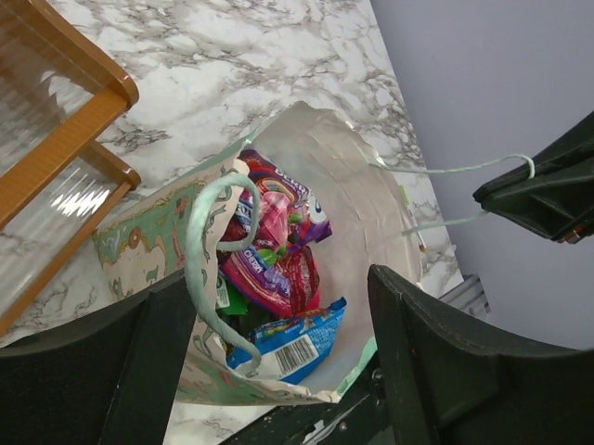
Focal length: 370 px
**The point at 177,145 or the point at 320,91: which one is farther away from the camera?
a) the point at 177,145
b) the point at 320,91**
b

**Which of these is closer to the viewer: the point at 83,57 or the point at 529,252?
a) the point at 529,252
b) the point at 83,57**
b

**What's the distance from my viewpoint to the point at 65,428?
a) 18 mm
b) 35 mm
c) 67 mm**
c

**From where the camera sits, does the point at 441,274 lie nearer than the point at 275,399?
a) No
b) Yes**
a

